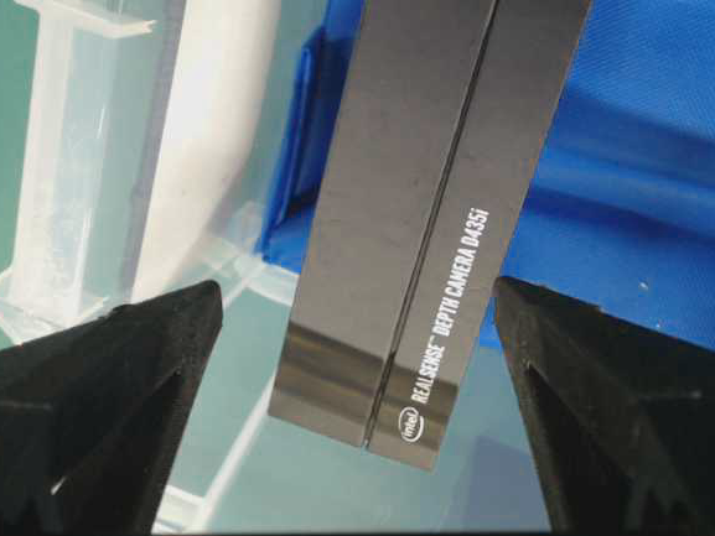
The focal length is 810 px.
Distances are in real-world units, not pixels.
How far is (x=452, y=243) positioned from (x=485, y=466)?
6.96 inches

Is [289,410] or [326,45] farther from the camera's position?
[326,45]

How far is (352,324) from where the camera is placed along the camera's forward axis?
0.736ft

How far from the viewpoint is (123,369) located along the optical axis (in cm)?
11.5

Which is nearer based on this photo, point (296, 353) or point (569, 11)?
point (569, 11)

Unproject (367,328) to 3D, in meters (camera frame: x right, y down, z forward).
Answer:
(0.003, 0.017, 0.224)

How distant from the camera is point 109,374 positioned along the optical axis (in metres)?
0.11

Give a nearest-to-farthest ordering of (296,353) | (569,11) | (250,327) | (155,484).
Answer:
(155,484) < (569,11) < (296,353) < (250,327)

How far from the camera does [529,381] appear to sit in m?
0.14

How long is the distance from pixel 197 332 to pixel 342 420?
0.10 metres

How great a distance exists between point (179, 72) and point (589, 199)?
0.16 metres

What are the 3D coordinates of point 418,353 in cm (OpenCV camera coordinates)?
(1.7, 2.4, 22.3)

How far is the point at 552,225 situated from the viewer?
0.29 meters

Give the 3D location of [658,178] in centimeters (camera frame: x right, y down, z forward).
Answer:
(10.4, -3.1, 27.7)

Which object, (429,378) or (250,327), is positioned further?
(250,327)

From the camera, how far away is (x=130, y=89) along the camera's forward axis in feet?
0.60

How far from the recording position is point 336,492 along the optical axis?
376mm

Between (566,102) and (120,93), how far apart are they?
15.6 centimetres

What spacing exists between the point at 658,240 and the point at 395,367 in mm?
118

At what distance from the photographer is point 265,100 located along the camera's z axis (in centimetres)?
25.7

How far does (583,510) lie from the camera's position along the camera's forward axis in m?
0.12

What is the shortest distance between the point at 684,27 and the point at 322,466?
0.24 m

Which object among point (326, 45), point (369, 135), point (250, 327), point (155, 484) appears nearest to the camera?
point (155, 484)
